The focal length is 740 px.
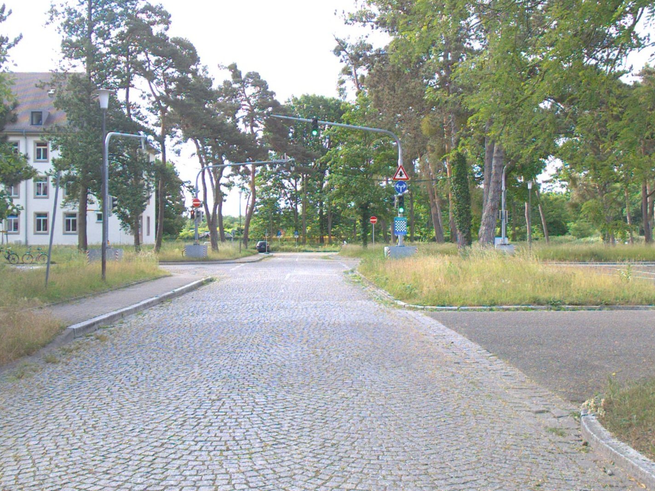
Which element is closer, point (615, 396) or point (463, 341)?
point (615, 396)

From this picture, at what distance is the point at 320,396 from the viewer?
285 inches

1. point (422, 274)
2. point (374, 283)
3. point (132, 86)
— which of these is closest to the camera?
point (422, 274)

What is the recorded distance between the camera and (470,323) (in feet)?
45.2

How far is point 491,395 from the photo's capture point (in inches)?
300

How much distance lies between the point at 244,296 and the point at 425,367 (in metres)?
11.4

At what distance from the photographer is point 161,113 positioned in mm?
58771

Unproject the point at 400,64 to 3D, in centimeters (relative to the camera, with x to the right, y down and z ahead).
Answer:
(81, -192, 822)

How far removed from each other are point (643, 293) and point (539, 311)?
3.17 metres

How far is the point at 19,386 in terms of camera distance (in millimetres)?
8277

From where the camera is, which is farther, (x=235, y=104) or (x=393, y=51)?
(x=235, y=104)

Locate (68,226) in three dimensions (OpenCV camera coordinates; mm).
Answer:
(-27604, -1952, 78914)

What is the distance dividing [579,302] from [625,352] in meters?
7.32

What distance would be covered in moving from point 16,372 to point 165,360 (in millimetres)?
1783

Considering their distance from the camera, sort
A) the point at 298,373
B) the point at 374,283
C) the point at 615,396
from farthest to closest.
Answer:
the point at 374,283
the point at 298,373
the point at 615,396

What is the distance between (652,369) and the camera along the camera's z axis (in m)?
8.67

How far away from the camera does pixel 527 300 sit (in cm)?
1710

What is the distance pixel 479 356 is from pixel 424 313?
5813 mm

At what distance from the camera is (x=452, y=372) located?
889cm

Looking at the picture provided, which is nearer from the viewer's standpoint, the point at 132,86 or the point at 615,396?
the point at 615,396

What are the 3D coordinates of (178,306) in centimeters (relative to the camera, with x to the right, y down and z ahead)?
(-352, 138, 1753)

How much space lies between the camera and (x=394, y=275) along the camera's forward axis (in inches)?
936

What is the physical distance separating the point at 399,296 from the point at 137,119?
34666mm
